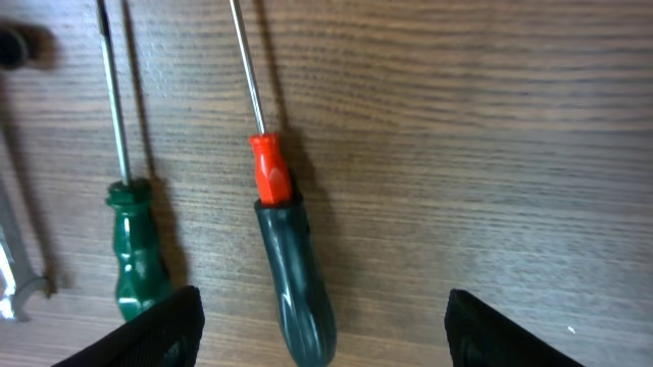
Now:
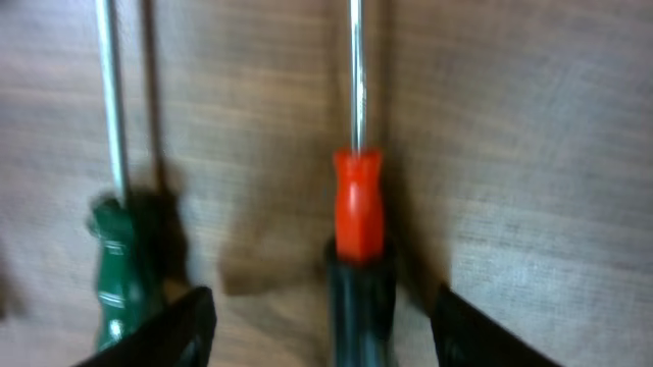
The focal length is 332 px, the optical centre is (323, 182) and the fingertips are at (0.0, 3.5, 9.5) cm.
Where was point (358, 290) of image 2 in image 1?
[279, 224]
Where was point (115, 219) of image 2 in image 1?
[122, 194]
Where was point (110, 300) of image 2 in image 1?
[124, 252]
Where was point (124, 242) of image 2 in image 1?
[129, 210]
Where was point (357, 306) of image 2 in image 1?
[280, 237]
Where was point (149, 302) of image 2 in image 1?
[149, 254]
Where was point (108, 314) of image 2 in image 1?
[123, 263]
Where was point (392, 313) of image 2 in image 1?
[308, 237]
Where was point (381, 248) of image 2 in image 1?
[288, 194]
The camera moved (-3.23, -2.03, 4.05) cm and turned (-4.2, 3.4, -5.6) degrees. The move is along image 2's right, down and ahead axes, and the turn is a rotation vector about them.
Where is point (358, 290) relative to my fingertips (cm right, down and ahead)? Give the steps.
In image 1: (279, 224)
Lens distortion: small
Without the rotation = (279, 224) rotated by (4.2, -3.4, 5.6) degrees = (256, 194)
Disparity in x = 256 − 358 = -102 px
Pixels from centre = 256 − 323 = -67 px
Depth = (focal length × move right − pixels from centre × move ahead) ÷ disparity = (332 × (-3.23) − (-67) × 4.05) ÷ (-102) = (-1072.36 − (-271.35)) ÷ (-102) = -801.01 ÷ (-102) = 7.9 cm
Right of the camera = (x − centre x) × depth ÷ focal length = (358 − 323) × 7.9 ÷ 332 = 0.8 cm
Down from the camera = (y − centre y) × depth ÷ focal length = (290 − 182) × 7.9 ÷ 332 = 2.6 cm
Offset = (right, down, depth) − fingertips = (0.8, 2.6, 7.9) − (0.0, 3.5, 9.5) = (0.8, -0.9, -1.6) cm
Between the fingers? maybe
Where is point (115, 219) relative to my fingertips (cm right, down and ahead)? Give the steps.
In image 1: (122, 194)
Lens distortion: small
Without the rotation = (122, 194) rotated by (4.2, -3.4, 5.6) degrees = (95, 148)
Disparity in y = 148 − 219 = -71 px
Pixels from centre = 148 − 182 = -34 px
Depth = (focal length × move down − pixels from centre × move ahead) ÷ disparity = (332 × (-2.03) − (-34) × 4.05) ÷ (-71) = (-673.96 − (-137.7)) ÷ (-71) = -536.26 ÷ (-71) = 7.6 cm
Right of the camera = (x − centre x) × depth ÷ focal length = (115 − 323) × 7.6 ÷ 332 = -4.8 cm
Down from the camera = (y − centre y) × depth ÷ focal length = (219 − 182) × 7.6 ÷ 332 = 0.8 cm
Offset = (right, down, depth) − fingertips = (-4.8, 0.8, 7.6) − (0.0, 3.5, 9.5) = (-4.8, -2.7, -1.9) cm
Between the fingers? no
